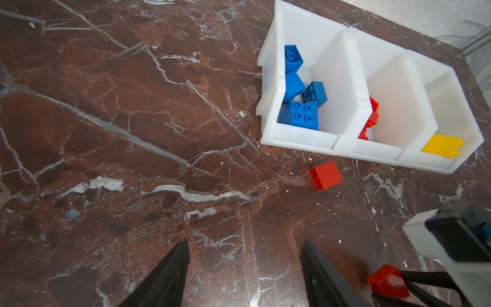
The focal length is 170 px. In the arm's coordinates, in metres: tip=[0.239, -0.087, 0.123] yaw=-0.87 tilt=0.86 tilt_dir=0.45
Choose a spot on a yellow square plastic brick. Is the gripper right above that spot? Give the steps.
Yellow square plastic brick: pixel (442, 145)
Where the gripper would land: (214, 236)
Gap right in the picture ≈ 0.366 m
Gap up in the picture ≈ 0.125 m
Picture right, in the arm's axes = (cos(yaw), sin(yaw)) = (cos(-0.87), sin(-0.87)) = (0.645, -0.764)
Picture up, in the arm's axes = (-sin(yaw), cos(yaw)) = (0.764, 0.645)
Move = gap right × picture right + gap up × picture up = 0.366 × (0.645, -0.764) + 0.125 × (0.764, 0.645) = (0.332, -0.199) m
New position = tip + move = (0.239, -0.087) + (0.332, -0.199) = (0.571, -0.286) m
Length of the move = √(0.332² + (-0.199)²) = 0.387 m
Lined up (within 0.02 m)? 0.387 ≥ 0.02, so no
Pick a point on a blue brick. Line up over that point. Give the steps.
Blue brick: pixel (295, 115)
Where the gripper would land: (214, 236)
Gap right in the picture ≈ 0.093 m
Gap up in the picture ≈ 0.138 m
Picture right, in the arm's axes = (cos(yaw), sin(yaw)) = (cos(-0.87), sin(-0.87)) = (0.645, -0.764)
Picture up, in the arm's axes = (-sin(yaw), cos(yaw)) = (0.764, 0.645)
Move = gap right × picture right + gap up × picture up = 0.093 × (0.645, -0.764) + 0.138 × (0.764, 0.645) = (0.165, 0.018) m
New position = tip + move = (0.239, -0.087) + (0.165, 0.018) = (0.404, -0.069) m
Length of the move = √(0.165² + 0.018²) = 0.166 m
Lined up already (within 0.02 m)? 0.166 ≥ 0.02, so no
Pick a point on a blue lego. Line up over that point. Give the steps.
Blue lego: pixel (294, 61)
Where the gripper would land: (214, 236)
Gap right in the picture ≈ 0.108 m
Gap up in the picture ≈ 0.240 m
Picture right, in the arm's axes = (cos(yaw), sin(yaw)) = (cos(-0.87), sin(-0.87)) = (0.645, -0.764)
Picture up, in the arm's axes = (-sin(yaw), cos(yaw)) = (0.764, 0.645)
Move = gap right × picture right + gap up × picture up = 0.108 × (0.645, -0.764) + 0.240 × (0.764, 0.645) = (0.253, 0.072) m
New position = tip + move = (0.239, -0.087) + (0.253, 0.072) = (0.492, -0.015) m
Length of the move = √(0.253² + 0.072²) = 0.263 m
Lined up already (within 0.02 m)? 0.263 ≥ 0.02, so no
